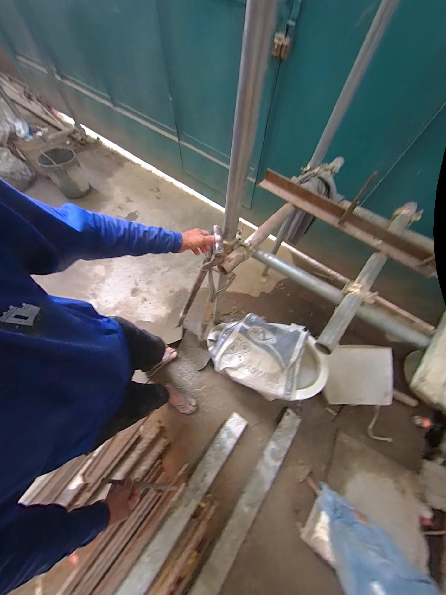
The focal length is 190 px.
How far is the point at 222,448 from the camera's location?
3.576 ft

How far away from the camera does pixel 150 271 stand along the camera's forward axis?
5.349 feet

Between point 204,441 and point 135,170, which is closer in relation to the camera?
point 204,441

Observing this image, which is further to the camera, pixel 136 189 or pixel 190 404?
pixel 136 189

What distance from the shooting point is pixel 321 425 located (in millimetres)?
1247

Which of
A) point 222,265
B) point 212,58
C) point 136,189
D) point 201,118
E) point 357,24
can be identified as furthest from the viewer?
point 136,189

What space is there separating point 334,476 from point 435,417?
0.879m

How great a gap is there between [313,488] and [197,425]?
0.706 meters

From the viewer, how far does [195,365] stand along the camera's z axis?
1.299 metres

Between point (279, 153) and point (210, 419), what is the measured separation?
6.376 ft

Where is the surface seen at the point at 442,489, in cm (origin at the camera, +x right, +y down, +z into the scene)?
(134.4, 117.7, 117.2)

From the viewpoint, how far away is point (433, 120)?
0.849 meters

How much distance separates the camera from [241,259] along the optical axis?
0.645m

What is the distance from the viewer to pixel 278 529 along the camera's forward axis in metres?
0.980

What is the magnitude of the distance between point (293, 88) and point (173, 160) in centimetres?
117.6

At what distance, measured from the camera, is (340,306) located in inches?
23.27

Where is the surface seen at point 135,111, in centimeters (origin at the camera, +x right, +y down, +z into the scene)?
(-82.8, -175.4, 180.9)

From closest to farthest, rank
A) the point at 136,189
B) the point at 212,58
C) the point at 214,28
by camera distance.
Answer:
the point at 214,28, the point at 212,58, the point at 136,189

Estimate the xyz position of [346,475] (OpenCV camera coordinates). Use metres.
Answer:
(0.703, 1.014, 1.092)

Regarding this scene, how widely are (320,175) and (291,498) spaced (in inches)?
64.37

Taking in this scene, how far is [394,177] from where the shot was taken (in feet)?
3.390

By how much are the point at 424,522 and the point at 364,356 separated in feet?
3.343
